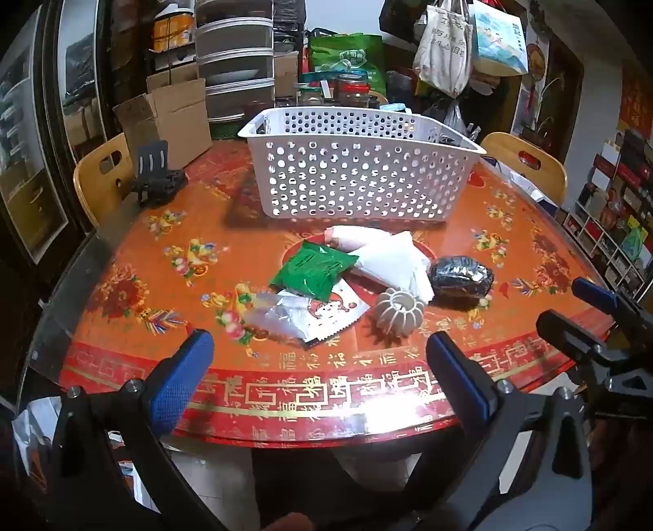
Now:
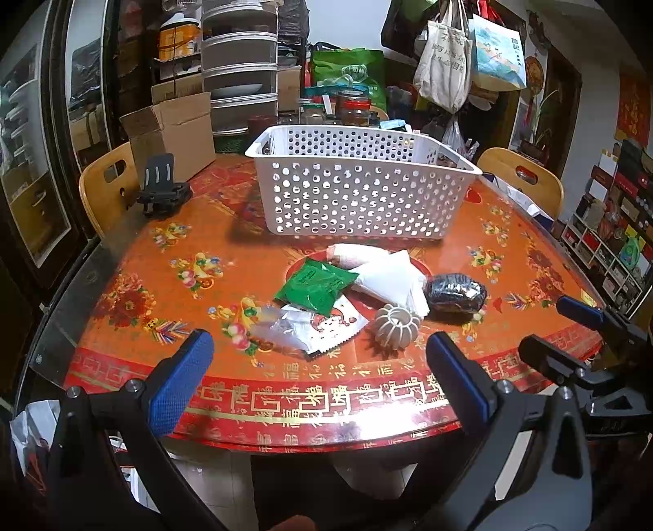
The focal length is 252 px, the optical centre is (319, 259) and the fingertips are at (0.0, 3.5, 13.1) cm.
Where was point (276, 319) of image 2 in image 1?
[272, 305]
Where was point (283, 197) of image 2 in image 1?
[279, 178]
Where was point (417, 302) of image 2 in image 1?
[421, 285]
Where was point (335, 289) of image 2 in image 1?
[334, 273]
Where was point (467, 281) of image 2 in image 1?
[473, 264]
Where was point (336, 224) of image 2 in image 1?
[335, 205]
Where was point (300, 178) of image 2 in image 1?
[296, 157]
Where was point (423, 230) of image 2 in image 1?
[426, 212]
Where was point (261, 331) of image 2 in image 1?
[256, 318]
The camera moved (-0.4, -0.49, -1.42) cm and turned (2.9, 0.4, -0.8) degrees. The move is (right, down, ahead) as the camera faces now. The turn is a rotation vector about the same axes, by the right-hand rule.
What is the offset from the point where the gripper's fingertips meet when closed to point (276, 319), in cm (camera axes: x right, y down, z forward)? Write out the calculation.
Same point in image 1: (272, 305)
Lens distortion: small
Corrected for the turn = (272, 305) rotated by (-2.9, -0.4, 0.8) degrees = (269, 318)
Parallax in x = 269 − 276 = -7 px, too small to triangulate
Estimated depth ≈ 23.7 cm
Right of the camera ≈ -4.1 cm
Down from the camera ≈ 5.8 cm
Offset = (right, down, depth) − fingertips = (-4.1, 5.8, 23.7) − (0.0, 3.5, 13.1) = (-4.1, 2.3, 10.6) cm
If I closed now, would that point be between the fingertips? no
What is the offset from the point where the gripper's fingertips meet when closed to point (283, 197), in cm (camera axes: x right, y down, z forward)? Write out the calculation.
Same point in image 1: (279, 178)
Lens distortion: small
Corrected for the turn = (279, 178) rotated by (-2.9, -0.4, 0.8) degrees = (279, 191)
Parallax in y = 191 − 197 = -6 px, too small to triangulate
Estimated depth ≈ 29.7 cm
Right of the camera ≈ -4.3 cm
Down from the camera ≈ -7.6 cm
Offset = (right, down, depth) − fingertips = (-4.3, -7.6, 29.7) − (0.0, 3.5, 13.1) = (-4.3, -11.1, 16.6) cm
If I closed now, would that point be between the fingertips? no
